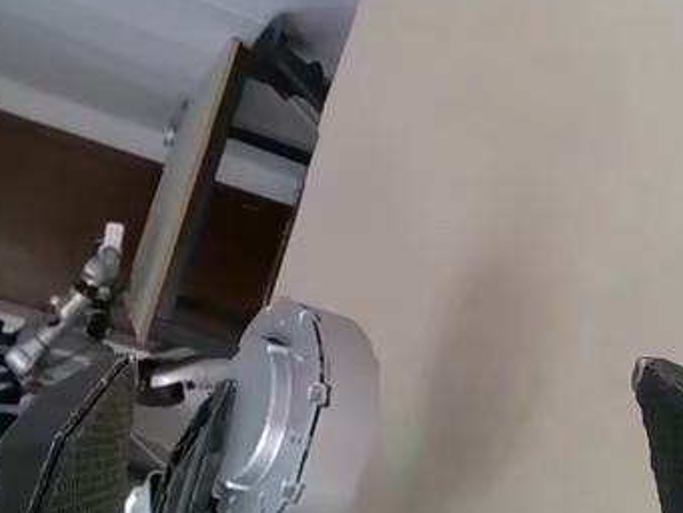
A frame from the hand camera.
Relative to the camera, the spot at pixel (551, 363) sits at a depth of 0.287 metres.
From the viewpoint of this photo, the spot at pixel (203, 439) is 0.294 metres away.
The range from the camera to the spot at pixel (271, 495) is 0.273 metres.
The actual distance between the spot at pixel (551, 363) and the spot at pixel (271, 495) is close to 0.110 metres.
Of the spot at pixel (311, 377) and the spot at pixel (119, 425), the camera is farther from the spot at pixel (311, 377).
